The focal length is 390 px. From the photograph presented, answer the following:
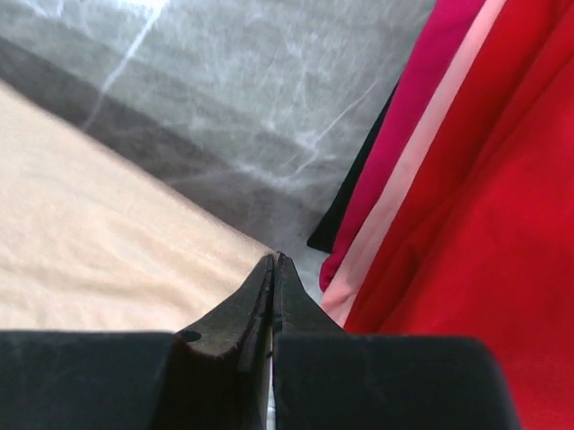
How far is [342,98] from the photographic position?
0.620ft

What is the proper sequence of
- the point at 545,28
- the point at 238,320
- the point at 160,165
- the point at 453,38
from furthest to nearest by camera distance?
the point at 160,165 → the point at 453,38 → the point at 545,28 → the point at 238,320

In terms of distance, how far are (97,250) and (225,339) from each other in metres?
0.164

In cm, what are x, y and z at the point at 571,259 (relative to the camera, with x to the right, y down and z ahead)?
(9.8, 1.6, 13.0)

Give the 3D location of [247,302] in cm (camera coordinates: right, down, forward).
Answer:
(-1.0, 2.2, 9.7)

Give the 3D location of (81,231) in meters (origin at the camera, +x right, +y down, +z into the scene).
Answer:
(-0.109, 0.009, 0.204)

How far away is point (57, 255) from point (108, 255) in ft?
0.097

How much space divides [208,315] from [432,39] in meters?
0.151

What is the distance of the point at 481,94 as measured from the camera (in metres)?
0.129

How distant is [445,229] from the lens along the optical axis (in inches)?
5.12

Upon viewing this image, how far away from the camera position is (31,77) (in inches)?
6.83

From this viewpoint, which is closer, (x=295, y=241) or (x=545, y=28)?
(x=545, y=28)

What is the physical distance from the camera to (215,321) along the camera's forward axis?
0.085m

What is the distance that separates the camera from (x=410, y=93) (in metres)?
0.175

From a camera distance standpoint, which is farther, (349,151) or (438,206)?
(349,151)

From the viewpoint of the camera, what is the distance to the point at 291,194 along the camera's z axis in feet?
0.684

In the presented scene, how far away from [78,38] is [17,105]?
40 mm

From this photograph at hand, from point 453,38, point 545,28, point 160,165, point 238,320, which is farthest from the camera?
point 160,165

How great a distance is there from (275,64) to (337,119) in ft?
0.131

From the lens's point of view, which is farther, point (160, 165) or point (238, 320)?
point (160, 165)

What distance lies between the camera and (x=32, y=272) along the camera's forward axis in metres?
0.216

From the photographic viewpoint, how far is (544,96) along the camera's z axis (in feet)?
0.352

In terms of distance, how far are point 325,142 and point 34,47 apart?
0.456ft
